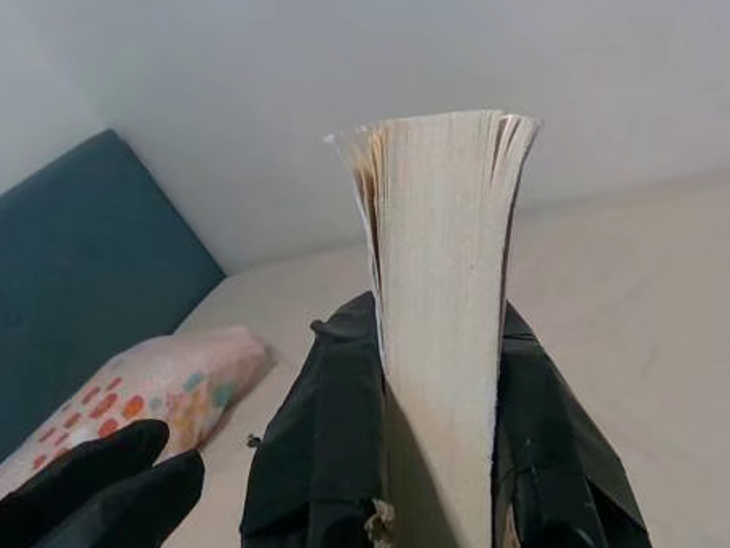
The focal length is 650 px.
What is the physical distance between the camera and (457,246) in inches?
3.26

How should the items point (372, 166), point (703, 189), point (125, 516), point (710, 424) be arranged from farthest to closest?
point (703, 189), point (710, 424), point (125, 516), point (372, 166)

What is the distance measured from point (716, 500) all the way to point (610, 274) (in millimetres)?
343

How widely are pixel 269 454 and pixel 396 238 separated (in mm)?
34

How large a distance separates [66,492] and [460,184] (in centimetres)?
21.7

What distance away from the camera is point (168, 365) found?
98.4 cm

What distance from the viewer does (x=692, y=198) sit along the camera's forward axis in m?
0.858

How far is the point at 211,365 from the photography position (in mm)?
975

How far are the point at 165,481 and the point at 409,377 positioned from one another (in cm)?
19.6

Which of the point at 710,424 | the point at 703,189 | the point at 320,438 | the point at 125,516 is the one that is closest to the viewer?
the point at 320,438

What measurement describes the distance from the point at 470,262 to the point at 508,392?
17 millimetres

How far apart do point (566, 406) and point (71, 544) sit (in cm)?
18.8

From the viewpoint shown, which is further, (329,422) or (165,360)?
(165,360)

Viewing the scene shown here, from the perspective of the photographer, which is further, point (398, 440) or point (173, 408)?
point (173, 408)

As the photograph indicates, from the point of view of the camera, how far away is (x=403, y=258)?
8.6cm

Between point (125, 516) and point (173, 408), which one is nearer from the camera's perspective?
point (125, 516)

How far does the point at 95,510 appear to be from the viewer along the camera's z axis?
0.217 m

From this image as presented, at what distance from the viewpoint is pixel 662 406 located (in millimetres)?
634

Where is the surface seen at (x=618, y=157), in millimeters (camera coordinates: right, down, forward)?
(351, -163, 899)

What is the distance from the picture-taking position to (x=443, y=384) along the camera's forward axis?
0.079 meters

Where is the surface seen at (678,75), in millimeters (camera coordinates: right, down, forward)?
(392, -249, 809)

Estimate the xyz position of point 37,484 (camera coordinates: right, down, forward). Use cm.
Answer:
(-12.0, 7.7, 23.8)

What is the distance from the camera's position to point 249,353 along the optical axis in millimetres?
1012
